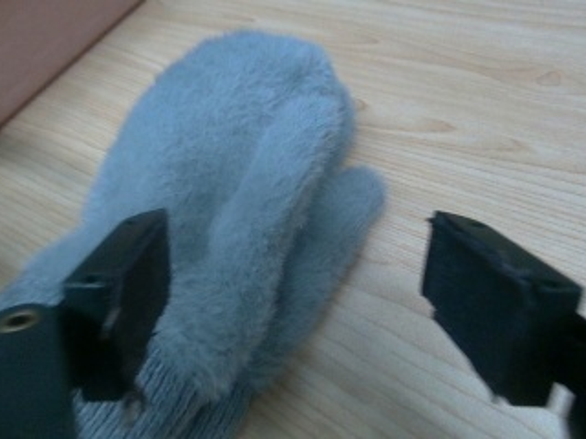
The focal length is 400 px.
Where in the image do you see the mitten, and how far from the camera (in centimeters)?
[237, 192], 14.6 centimeters

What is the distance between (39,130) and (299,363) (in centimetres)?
23.0

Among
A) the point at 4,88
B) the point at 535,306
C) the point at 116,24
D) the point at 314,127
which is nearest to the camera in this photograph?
the point at 535,306

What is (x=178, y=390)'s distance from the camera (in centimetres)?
11.1

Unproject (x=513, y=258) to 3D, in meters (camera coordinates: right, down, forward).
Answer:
(0.041, 0.007, 0.077)

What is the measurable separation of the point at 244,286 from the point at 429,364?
8.4cm

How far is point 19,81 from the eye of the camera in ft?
0.849

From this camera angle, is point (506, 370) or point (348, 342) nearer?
point (506, 370)

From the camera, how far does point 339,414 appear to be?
153mm

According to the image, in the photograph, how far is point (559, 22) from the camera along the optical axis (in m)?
0.272

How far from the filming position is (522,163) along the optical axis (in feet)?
0.695

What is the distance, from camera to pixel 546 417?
0.482 feet

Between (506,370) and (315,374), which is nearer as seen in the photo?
(506,370)

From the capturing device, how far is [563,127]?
22.3 cm

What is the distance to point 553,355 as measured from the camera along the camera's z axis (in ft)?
0.237

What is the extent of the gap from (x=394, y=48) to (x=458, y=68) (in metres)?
0.044

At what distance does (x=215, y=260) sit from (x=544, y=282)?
91 millimetres

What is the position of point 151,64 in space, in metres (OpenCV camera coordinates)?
(-0.105, -0.115, 0.286)
